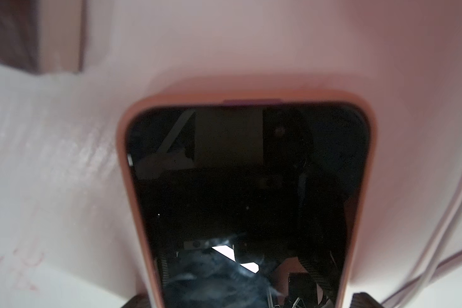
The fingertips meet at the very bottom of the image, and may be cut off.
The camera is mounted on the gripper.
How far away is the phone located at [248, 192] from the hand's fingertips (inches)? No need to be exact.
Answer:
2 inches
